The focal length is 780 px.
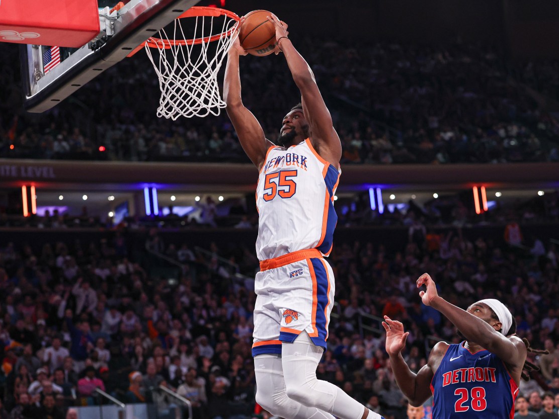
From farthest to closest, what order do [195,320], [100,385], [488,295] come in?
[488,295] > [195,320] > [100,385]

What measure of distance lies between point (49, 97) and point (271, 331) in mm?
2903

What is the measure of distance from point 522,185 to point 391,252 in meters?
5.64

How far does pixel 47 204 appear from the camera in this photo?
82.6 ft

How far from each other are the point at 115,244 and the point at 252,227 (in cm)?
416

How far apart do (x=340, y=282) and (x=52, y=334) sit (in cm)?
825

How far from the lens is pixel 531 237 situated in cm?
2410

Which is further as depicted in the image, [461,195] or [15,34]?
[461,195]

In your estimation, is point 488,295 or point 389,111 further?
point 389,111

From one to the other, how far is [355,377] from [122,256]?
7986 mm

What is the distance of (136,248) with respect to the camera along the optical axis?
67.9ft

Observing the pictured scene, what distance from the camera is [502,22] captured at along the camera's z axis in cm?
3222

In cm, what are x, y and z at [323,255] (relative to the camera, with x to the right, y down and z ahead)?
(27, 28, 479)

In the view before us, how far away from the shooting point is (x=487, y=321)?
4853 millimetres

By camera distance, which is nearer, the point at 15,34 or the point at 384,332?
the point at 15,34

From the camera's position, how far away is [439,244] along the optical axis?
22.7m

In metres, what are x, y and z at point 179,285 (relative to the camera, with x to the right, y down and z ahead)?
(-2.31, 1.78, 18.17)

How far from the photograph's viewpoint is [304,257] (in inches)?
182

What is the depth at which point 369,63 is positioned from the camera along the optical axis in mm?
28462

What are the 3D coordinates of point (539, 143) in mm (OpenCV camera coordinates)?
(8113, -2060, 24545)

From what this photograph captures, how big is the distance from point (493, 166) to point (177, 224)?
10.1m

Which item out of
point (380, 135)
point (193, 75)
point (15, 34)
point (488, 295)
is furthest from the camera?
point (380, 135)

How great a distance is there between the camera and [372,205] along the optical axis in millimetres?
25492
